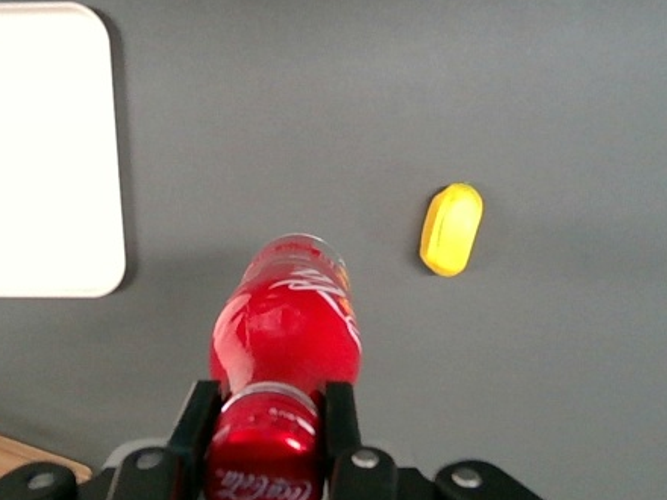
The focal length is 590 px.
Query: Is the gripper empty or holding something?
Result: The gripper is holding something between its jaws.
Query: Of the spot at column 652, row 128 and the red coke bottle near column 281, row 325, which one is farther from the camera?
Result: the spot at column 652, row 128
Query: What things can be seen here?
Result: Red Coca-Cola bottle, yellow object, white rounded panel, black gripper, bit of wood-coloured material
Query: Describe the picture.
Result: A black gripper holds a red Coca-Cola bottle over a grey surface, with a small yellow object to the right and a white panel with rounded corners at the upper left.
